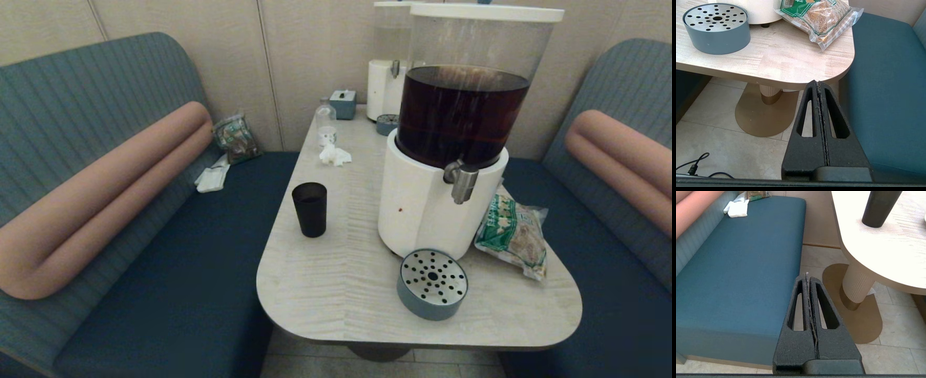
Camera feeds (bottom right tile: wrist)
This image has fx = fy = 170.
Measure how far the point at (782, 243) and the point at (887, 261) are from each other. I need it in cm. That's roughly 56.8 cm.
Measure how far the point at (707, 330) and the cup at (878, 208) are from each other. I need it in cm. That's roughly 60.9 cm.
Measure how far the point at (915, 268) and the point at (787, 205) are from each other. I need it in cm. That's roughly 98.4 cm.
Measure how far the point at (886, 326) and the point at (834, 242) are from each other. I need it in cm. That's roughly 83.7 cm.
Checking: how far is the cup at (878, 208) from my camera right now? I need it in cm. Close to 46.1 cm.
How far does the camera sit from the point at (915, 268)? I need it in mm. About 392 mm from the camera.
